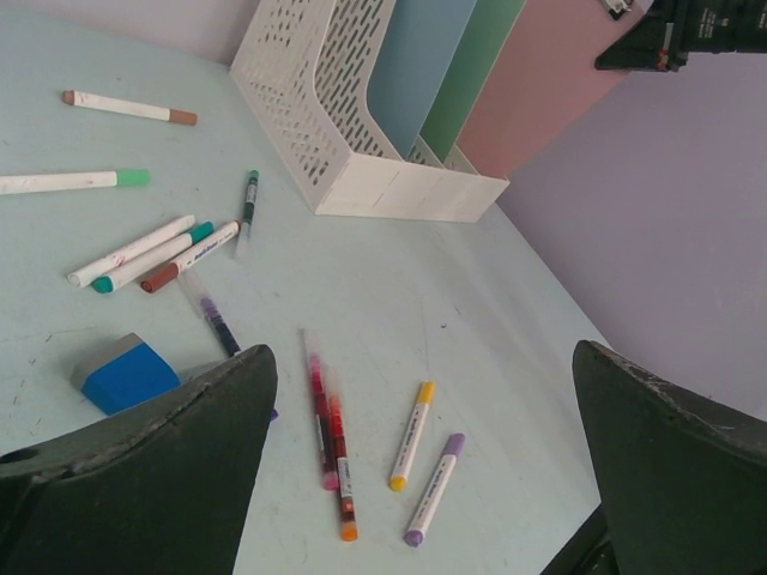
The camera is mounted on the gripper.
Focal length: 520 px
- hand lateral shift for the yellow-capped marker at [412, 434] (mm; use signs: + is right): -11
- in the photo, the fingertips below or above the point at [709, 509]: above
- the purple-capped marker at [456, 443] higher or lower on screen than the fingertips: lower
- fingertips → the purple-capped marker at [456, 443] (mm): 346
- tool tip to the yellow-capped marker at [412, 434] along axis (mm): 106
